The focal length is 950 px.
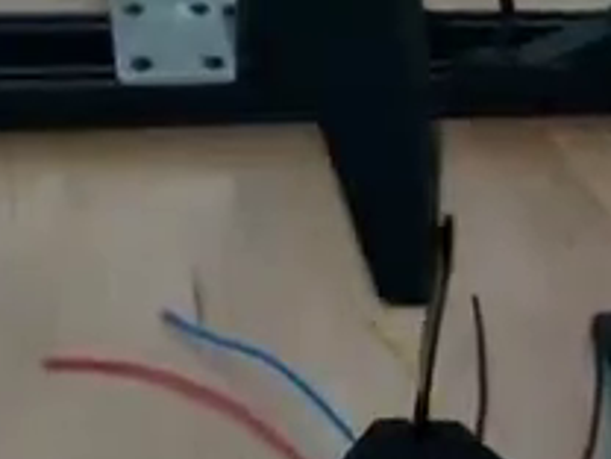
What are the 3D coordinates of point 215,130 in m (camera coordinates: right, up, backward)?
(-0.039, 0.042, -0.417)

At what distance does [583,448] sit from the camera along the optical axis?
28.3cm

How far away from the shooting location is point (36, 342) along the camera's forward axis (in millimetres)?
304

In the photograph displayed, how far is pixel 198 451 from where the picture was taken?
272 mm

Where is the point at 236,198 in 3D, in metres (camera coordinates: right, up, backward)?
(-0.027, 0.012, -0.377)

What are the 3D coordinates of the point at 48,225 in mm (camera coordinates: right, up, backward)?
(-95, 1, -355)

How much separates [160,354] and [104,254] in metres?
0.06

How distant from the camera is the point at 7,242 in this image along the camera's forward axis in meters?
0.34

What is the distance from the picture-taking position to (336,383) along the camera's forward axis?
29.8 cm

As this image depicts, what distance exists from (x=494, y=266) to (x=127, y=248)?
13.5 centimetres

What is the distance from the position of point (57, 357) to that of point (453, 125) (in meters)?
0.22

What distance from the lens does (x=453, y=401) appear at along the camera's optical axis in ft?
0.97

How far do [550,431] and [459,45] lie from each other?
229mm

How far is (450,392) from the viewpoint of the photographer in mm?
299

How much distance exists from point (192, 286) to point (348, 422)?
0.08 metres

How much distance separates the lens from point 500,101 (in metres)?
0.44

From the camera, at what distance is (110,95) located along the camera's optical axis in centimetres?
40.3

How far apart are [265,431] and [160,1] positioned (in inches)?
10.08
